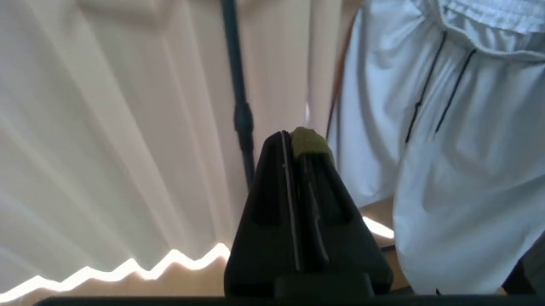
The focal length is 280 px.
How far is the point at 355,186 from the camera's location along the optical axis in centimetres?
81.2

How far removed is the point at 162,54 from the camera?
56.6cm

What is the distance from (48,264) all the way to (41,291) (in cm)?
20.0

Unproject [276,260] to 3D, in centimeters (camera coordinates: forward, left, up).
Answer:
(7.5, -0.2, -3.0)

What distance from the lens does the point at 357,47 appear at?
56.0 centimetres

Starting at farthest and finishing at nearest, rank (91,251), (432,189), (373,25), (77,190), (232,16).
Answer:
1. (91,251)
2. (77,190)
3. (432,189)
4. (373,25)
5. (232,16)

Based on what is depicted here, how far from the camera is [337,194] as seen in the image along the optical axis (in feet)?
0.302

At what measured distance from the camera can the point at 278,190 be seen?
0.313 ft

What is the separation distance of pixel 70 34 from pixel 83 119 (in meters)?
0.216

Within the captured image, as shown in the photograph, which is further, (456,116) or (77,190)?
(77,190)

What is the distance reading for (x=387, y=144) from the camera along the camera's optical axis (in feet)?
2.108

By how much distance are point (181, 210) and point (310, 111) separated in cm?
51.3

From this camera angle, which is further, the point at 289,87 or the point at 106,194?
the point at 106,194

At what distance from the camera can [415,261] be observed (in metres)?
0.736

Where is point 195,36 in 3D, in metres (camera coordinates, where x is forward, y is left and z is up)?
(0.507, 0.131, 0.210)

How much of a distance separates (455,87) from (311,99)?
28.4 cm

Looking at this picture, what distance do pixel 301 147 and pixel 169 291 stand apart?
3.911ft

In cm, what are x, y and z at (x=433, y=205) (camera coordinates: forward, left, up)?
(63.6, -38.5, -12.3)

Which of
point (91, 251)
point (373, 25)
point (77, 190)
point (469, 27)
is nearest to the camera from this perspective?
point (469, 27)

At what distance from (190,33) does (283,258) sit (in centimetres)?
51.2

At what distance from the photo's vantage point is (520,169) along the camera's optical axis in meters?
0.449

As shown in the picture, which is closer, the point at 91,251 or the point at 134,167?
the point at 134,167

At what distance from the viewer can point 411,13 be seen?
464 mm
